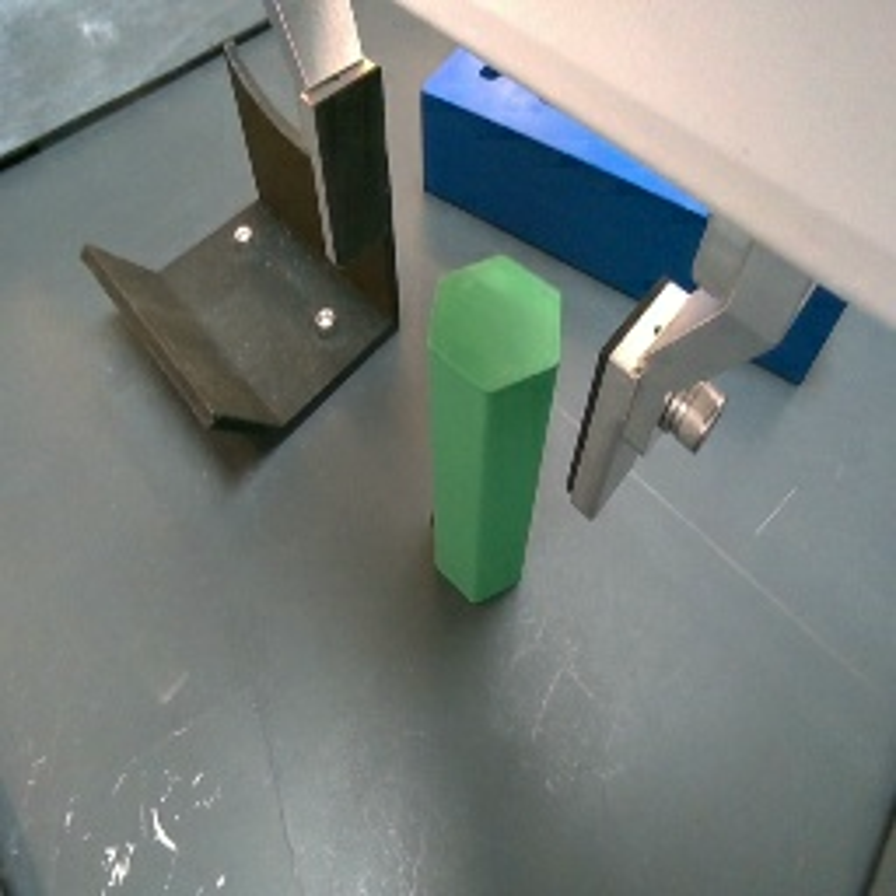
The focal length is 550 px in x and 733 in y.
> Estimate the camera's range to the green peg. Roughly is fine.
Around 6 in
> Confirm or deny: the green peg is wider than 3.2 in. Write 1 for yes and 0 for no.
0
